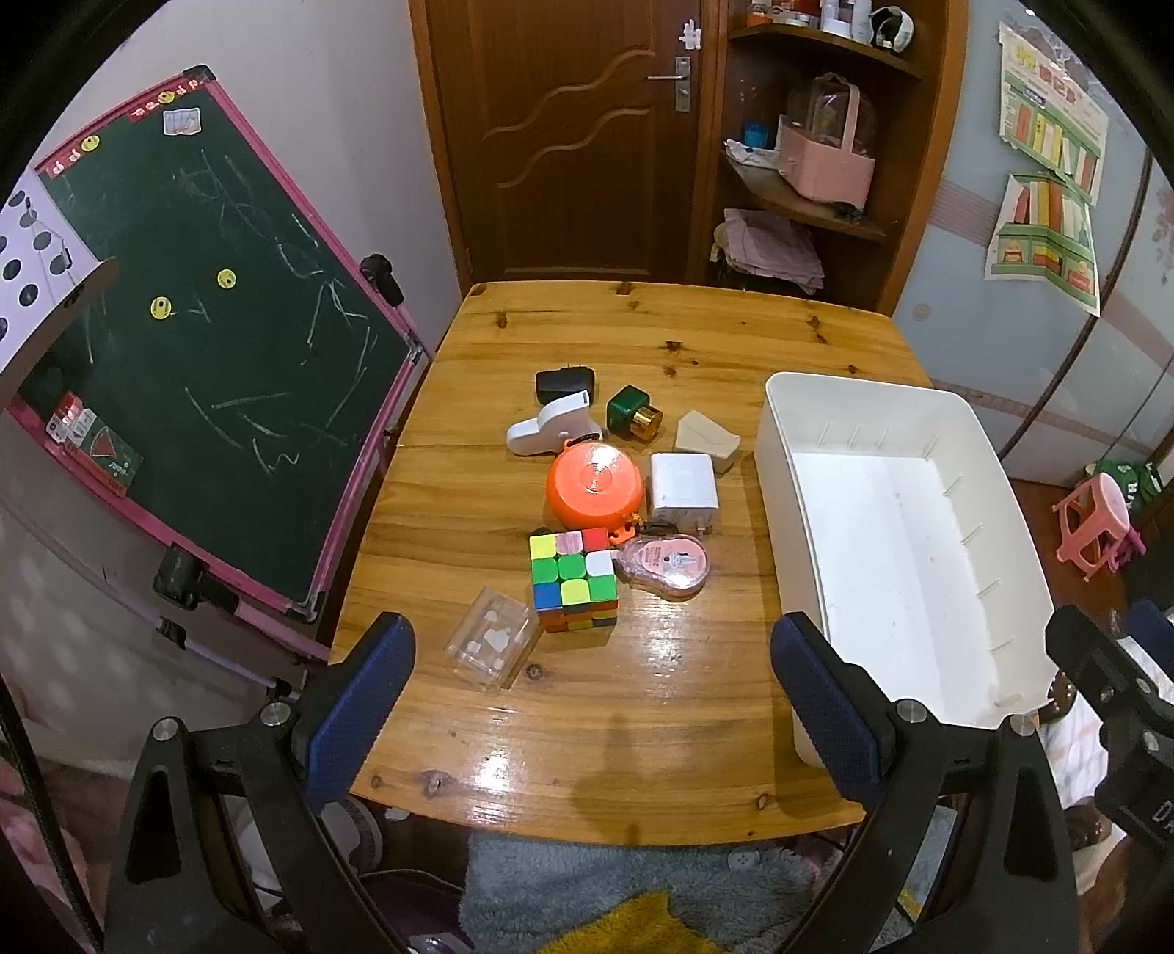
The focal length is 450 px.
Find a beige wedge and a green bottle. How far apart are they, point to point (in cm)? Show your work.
Beige wedge: at (706, 439), depth ~ 39.5 cm
Green bottle: at (633, 413), depth ~ 40.4 cm
Difference across the image ~ 7.0 cm
Depth difference = 40.4 - 39.5 = 0.9 cm
Distance = sqrt(difference across the image**2 + depth difference**2) = sqrt(7.0**2 + 0.9**2) = 7.1 cm
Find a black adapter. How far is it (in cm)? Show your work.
Location: (563, 382)
Edge pixels: (535, 386), (595, 384)
Span in pixels = sqrt((595 - 535)**2 + (386 - 384)**2) = 60 px
Actual span ~ 6.1 cm
Depth = focal length * actual span / span in pixels = 450 * 6.1 / 60 = 45.8 cm
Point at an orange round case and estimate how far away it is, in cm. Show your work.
Location: (593, 486)
Edge pixels: (546, 476), (642, 501)
Span in pixels = sqrt((642 - 546)**2 + (501 - 476)**2) = 99 px
Actual span ~ 7.7 cm
Depth = focal length * actual span / span in pixels = 450 * 7.7 / 99 = 35.0 cm
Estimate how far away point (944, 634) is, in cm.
29.2
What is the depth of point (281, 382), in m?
0.470
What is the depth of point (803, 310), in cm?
56.5
